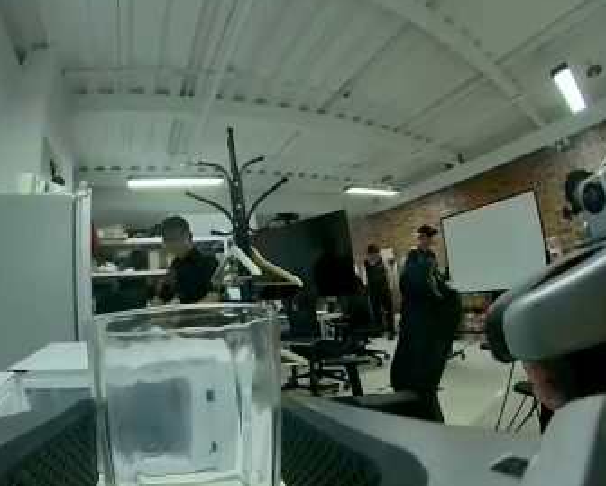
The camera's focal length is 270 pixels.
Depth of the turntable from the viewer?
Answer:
No turntable in view, so I can't say.
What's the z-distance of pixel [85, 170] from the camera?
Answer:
Maybe 279 cm.
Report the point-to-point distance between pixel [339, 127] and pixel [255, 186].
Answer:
Around 149 cm.
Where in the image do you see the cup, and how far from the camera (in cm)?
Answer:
[186, 429], 6 cm
